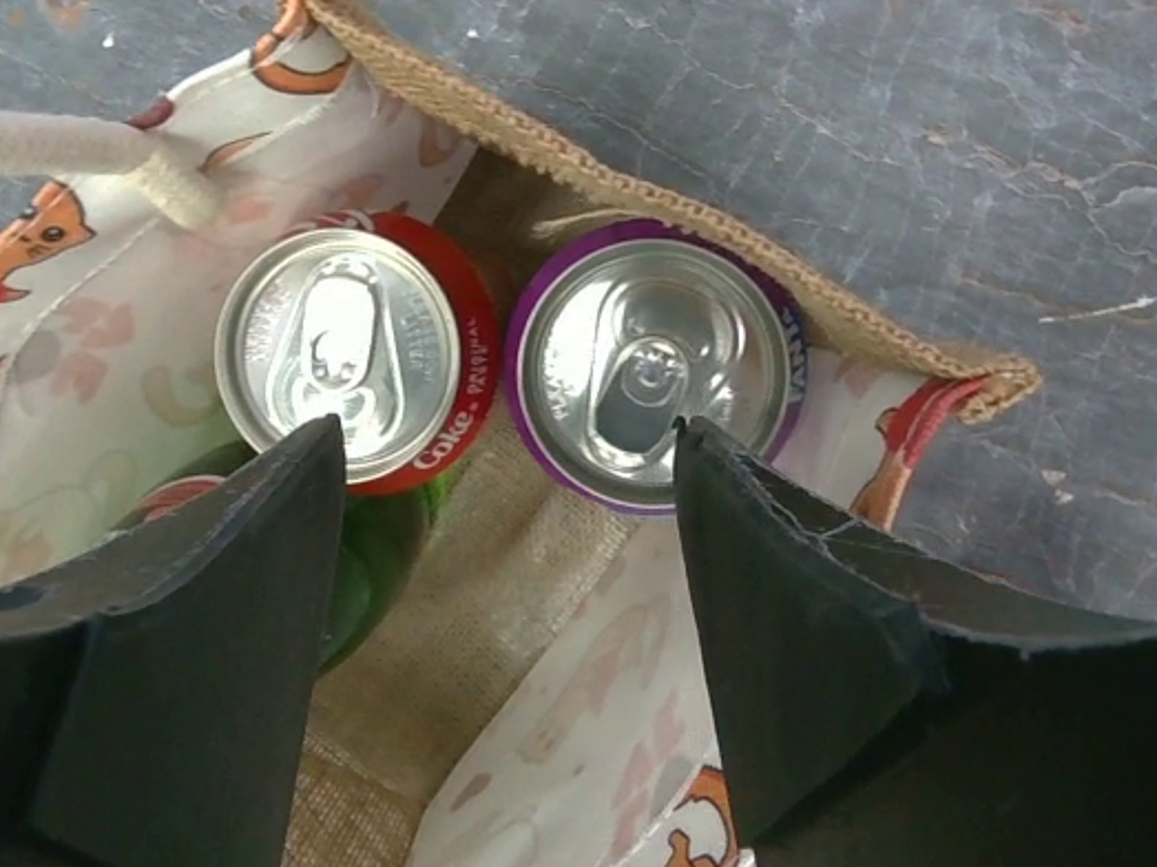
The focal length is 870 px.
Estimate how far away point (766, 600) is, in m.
0.099
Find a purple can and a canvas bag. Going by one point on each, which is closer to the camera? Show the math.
Purple can: pixel (642, 328), depth: about 17.1 cm
Canvas bag: pixel (549, 742), depth: about 24.4 cm
Depths: 17.1 < 24.4
Answer: purple can
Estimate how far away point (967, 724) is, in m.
0.056
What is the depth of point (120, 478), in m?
0.222
